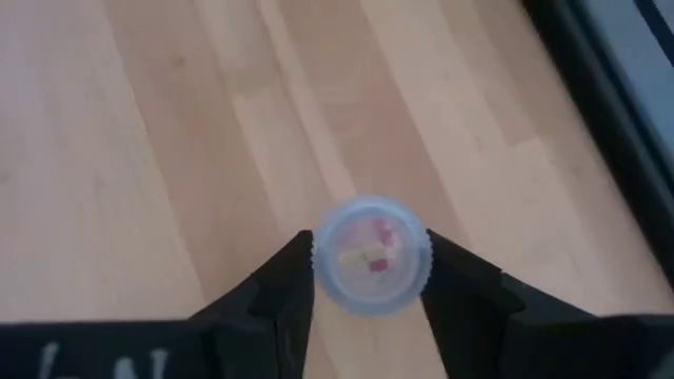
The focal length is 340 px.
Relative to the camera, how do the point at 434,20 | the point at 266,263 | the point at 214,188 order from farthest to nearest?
the point at 434,20
the point at 214,188
the point at 266,263

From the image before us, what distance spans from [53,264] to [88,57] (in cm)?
11.5

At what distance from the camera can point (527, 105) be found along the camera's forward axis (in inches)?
8.21

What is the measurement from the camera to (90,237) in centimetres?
17.7

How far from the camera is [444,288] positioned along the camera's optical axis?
85 millimetres

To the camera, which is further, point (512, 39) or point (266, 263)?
point (512, 39)

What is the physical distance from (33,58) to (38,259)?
0.112 m

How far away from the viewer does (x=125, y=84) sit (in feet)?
0.627

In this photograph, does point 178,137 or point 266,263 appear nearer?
point 266,263

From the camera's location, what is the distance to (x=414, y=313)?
183mm

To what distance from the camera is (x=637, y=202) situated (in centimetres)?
19.7

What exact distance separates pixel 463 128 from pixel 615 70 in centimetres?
9.3

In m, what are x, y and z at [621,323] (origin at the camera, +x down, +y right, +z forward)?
(0.015, 0.033, 0.039)

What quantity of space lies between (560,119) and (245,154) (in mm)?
191

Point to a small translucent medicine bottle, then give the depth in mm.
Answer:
(371,256), 94 mm

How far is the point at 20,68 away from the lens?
0.616ft

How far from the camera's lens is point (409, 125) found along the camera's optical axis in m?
0.201

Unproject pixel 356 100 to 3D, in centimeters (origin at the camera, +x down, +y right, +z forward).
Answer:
(-5.3, 1.2, 20.1)
